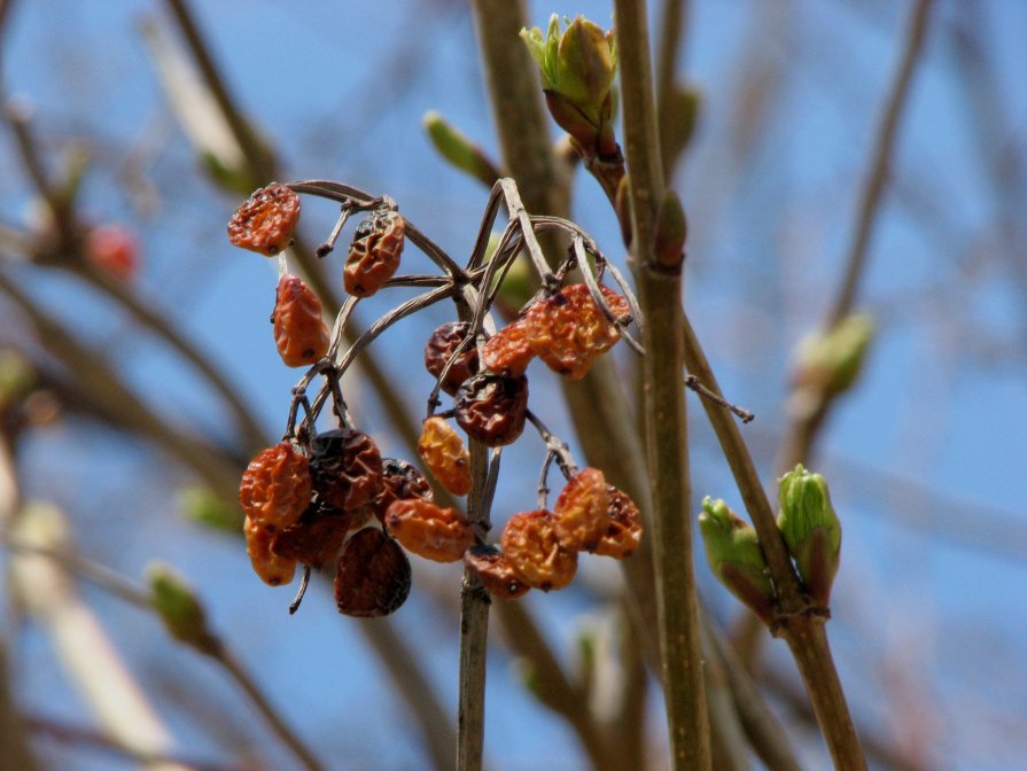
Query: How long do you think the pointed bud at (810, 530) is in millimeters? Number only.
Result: 13
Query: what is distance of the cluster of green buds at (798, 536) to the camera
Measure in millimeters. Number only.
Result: 167
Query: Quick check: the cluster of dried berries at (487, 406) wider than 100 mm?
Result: No
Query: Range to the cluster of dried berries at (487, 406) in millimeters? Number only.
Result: 152
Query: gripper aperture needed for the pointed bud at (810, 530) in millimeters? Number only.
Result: 5
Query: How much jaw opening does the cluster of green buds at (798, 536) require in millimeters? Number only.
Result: 12
